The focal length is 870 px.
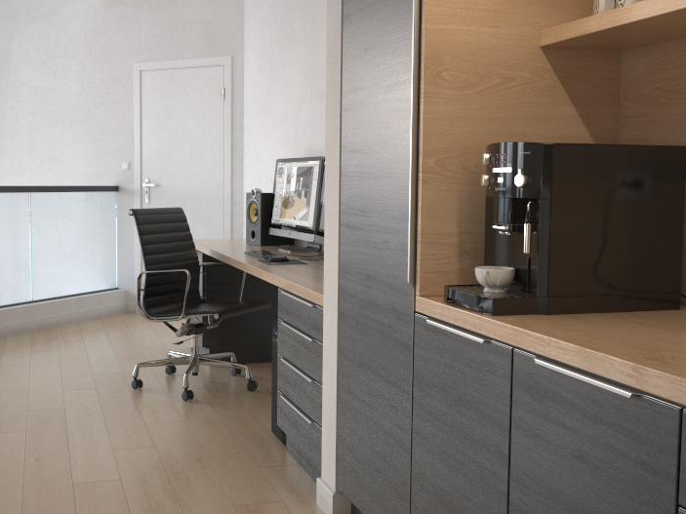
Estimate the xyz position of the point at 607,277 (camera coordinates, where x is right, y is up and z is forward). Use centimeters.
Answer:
(61, -5, 206)

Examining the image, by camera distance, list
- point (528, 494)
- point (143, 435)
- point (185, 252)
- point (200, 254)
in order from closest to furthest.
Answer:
point (528, 494) → point (143, 435) → point (185, 252) → point (200, 254)

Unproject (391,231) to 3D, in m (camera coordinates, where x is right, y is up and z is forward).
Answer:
(0.14, 0.07, 2.46)

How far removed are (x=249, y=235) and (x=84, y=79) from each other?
298cm

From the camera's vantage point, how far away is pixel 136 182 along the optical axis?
7255 mm

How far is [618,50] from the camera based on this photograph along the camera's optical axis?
242cm

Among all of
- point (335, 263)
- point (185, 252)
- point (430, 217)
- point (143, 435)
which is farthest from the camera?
point (185, 252)

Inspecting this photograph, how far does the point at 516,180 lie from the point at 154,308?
3.03 metres

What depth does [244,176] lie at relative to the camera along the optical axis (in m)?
6.77

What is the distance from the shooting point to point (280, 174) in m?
5.18

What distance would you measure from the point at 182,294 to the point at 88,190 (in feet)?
8.22

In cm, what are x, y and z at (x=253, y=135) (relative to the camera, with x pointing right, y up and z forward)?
(-68, 92, 648)

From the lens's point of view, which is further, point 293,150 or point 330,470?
point 293,150

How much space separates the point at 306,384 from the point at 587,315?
1461 mm

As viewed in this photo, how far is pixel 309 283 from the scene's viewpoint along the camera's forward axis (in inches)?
134

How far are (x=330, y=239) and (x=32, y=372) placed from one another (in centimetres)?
287

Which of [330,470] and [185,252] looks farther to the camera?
[185,252]

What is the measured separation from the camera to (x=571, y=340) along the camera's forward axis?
169 centimetres

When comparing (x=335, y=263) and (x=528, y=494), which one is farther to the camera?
(x=335, y=263)

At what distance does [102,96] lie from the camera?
7353mm

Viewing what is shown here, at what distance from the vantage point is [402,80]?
237 centimetres

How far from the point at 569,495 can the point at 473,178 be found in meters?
0.93

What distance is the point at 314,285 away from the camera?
132 inches
